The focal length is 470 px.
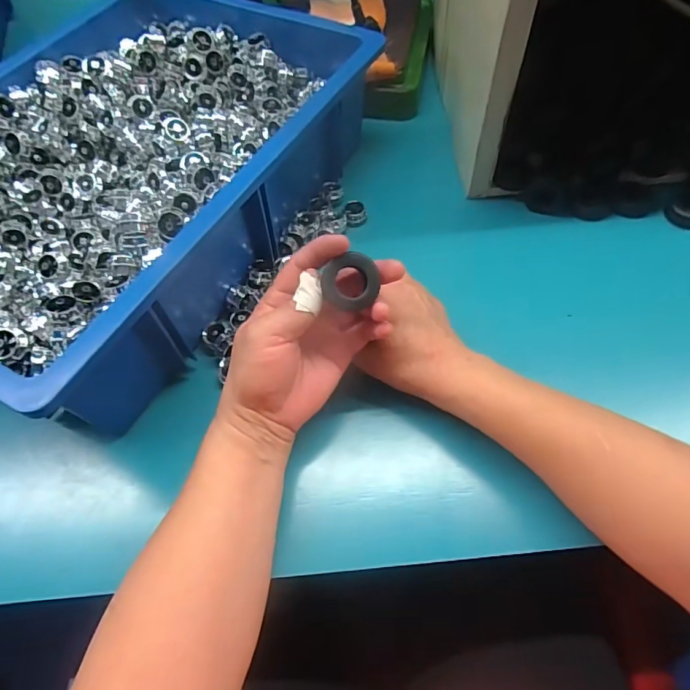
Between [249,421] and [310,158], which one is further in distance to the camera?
[310,158]

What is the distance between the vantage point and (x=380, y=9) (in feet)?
1.88

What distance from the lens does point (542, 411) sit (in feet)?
0.95

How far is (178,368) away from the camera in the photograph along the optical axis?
1.229 feet

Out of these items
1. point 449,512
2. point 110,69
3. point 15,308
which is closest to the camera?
point 449,512

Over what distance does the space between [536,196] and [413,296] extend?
213 mm

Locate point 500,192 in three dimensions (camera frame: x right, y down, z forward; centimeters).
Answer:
(16.0, -15.7, 47.9)

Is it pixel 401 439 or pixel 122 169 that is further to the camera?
pixel 122 169

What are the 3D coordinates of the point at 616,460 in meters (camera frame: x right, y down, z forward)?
(0.153, 0.065, 0.264)

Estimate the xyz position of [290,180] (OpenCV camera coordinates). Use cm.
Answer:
(-4.9, -14.7, 41.6)

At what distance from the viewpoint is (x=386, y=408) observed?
1.168 ft

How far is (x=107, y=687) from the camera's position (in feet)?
0.76

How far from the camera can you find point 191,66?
48.6 cm

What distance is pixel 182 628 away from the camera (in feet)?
0.82

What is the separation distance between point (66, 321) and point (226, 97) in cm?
30.3

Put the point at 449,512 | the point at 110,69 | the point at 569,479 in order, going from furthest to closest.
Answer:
the point at 110,69 → the point at 449,512 → the point at 569,479

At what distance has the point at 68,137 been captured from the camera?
44.9cm

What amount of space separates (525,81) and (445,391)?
0.42 metres

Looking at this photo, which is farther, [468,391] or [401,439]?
[401,439]

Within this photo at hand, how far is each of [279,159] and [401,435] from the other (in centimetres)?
23.8

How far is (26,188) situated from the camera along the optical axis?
422 mm

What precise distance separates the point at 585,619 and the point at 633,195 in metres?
0.41

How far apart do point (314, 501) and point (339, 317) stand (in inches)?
5.11
